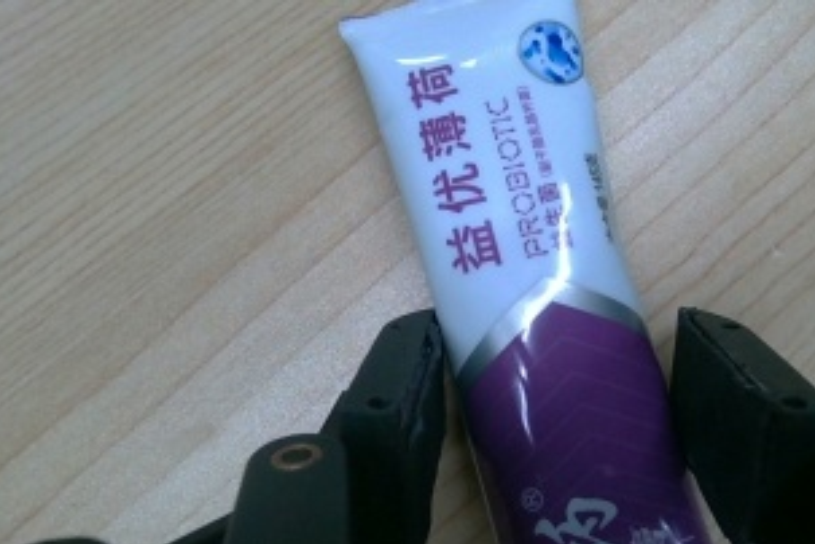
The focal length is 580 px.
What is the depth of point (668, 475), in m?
0.081
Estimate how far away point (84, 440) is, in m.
0.111
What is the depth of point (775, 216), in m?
0.115
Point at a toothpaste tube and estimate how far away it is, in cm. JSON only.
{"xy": [472, 63], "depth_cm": 10.3}
